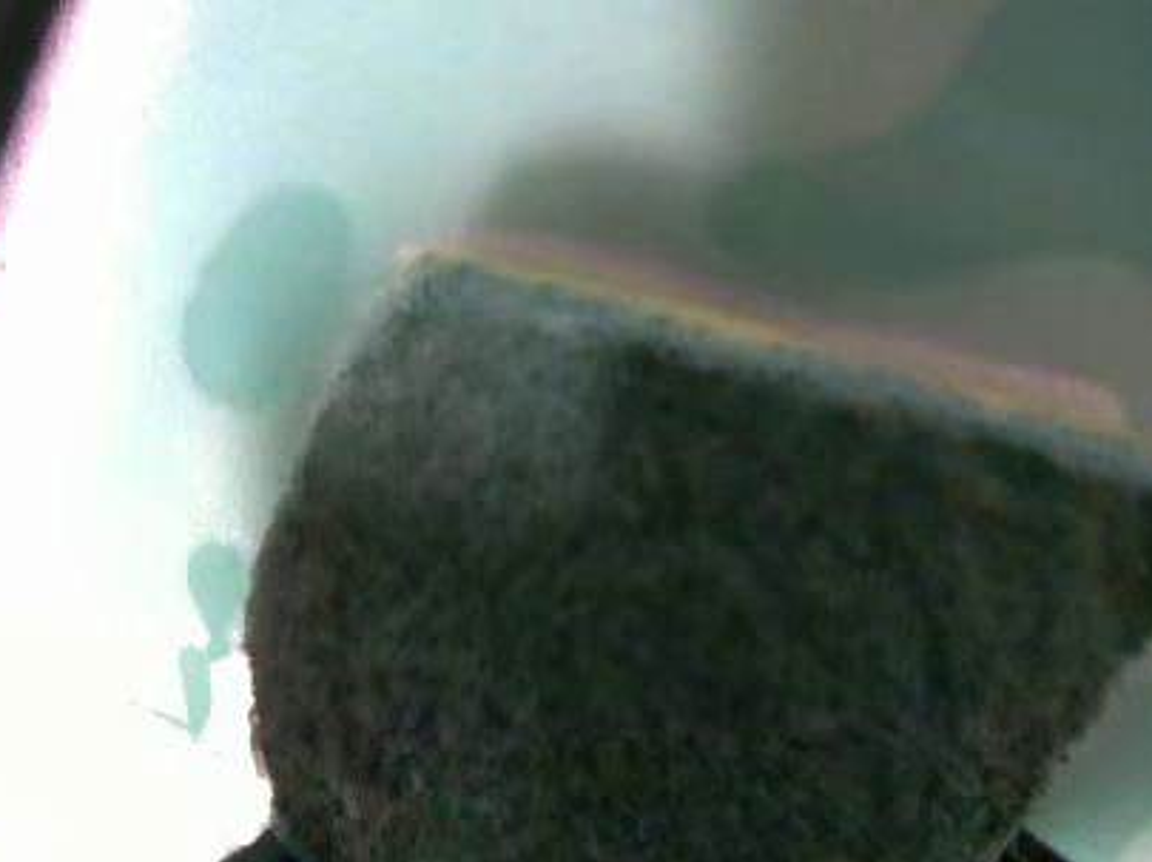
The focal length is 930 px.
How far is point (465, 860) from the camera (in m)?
0.074
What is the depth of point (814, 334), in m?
0.084
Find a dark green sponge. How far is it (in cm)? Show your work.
Location: (709, 596)
Edge pixels: (254, 584), (1023, 812)
Size in pixels = √((1023 - 254)² + (812 - 584)²) = 802 px
True size ≈ 6.5 cm
Depth = focal length × true size / size in pixels = 930 × 6.5 / 802 = 7.5 cm
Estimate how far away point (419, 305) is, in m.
0.072
